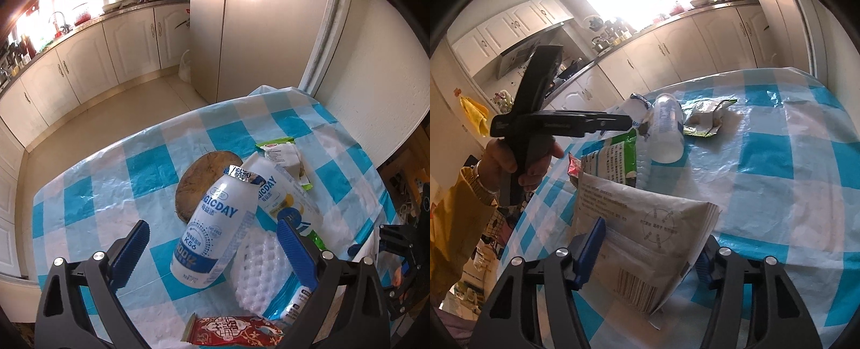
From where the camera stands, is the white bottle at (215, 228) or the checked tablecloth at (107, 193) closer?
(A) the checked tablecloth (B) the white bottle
B
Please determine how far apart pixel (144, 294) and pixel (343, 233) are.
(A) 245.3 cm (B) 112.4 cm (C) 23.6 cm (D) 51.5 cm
C
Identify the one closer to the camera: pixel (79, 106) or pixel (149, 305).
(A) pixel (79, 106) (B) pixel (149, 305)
B
